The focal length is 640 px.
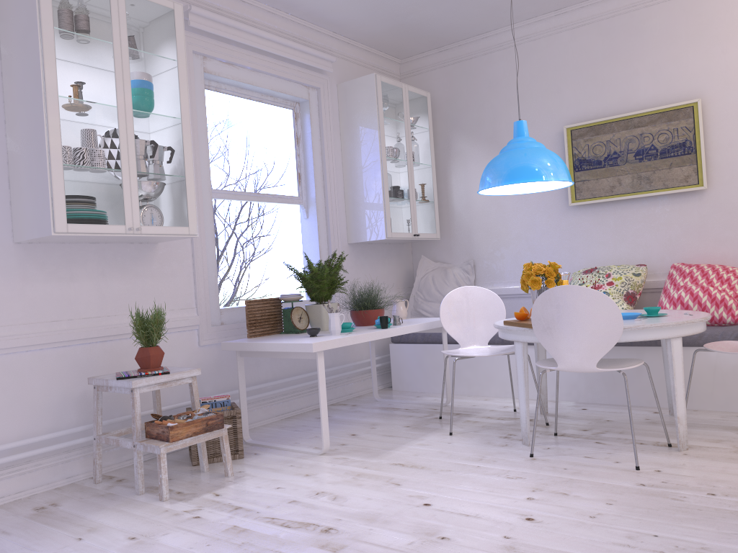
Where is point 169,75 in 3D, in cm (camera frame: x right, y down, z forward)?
(-109, -109, 347)

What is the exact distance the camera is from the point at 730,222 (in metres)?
4.40

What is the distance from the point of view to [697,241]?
4533mm

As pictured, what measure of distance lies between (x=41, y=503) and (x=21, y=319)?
89cm

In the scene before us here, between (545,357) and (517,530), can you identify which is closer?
(517,530)

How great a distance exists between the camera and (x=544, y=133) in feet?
17.0

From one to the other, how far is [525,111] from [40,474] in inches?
169

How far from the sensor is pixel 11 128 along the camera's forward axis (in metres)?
3.12

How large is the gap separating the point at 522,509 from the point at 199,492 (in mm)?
1464

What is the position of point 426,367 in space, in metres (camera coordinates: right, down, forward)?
(0.45, 0.72, 5.07)

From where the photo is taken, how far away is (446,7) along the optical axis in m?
4.80

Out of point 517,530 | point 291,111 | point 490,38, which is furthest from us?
point 490,38

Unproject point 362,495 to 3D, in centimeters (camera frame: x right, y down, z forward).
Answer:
(-3, 95, 277)

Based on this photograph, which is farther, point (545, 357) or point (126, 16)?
point (545, 357)

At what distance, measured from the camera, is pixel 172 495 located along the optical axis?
2954mm

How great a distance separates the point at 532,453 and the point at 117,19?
302cm

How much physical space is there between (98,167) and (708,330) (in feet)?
11.7

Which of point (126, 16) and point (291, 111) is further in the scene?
point (291, 111)

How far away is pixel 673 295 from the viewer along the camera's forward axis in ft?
13.9

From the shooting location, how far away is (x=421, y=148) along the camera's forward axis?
5.49 m

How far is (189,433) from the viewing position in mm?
2980

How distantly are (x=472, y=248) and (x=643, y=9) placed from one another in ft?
7.33

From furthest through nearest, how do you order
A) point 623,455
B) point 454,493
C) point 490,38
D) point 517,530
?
point 490,38
point 623,455
point 454,493
point 517,530
